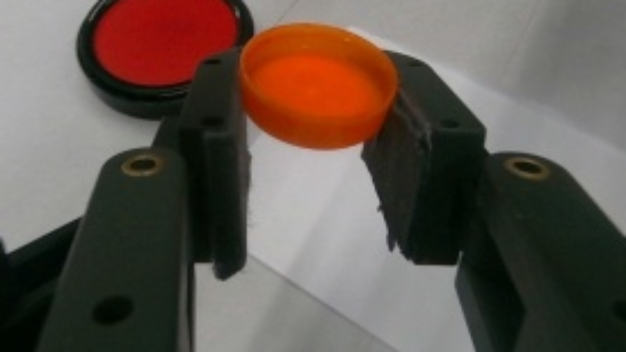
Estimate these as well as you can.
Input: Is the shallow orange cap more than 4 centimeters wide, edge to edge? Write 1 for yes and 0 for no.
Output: 0
